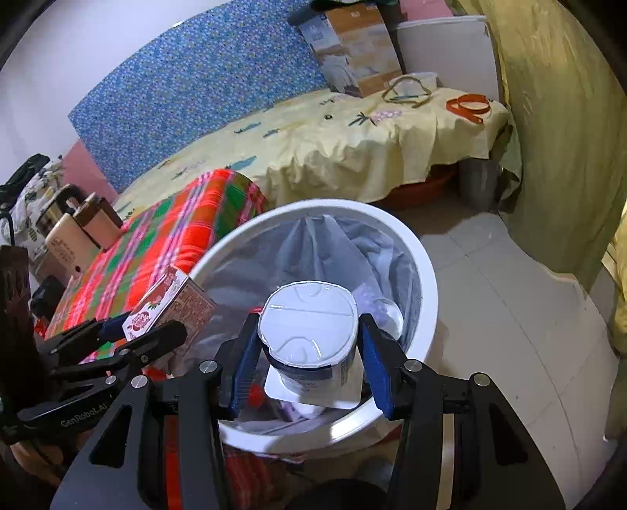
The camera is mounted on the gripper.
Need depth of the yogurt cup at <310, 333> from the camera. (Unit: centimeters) Around 10.3 centimeters
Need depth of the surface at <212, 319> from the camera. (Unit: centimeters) Around 25.1 centimeters
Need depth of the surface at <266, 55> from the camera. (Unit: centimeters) Around 102.0 centimeters
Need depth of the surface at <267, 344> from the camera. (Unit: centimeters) Around 10.0 centimeters
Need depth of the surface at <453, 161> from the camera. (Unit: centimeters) Around 58.4 centimeters
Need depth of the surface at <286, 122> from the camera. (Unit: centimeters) Around 91.6 centimeters
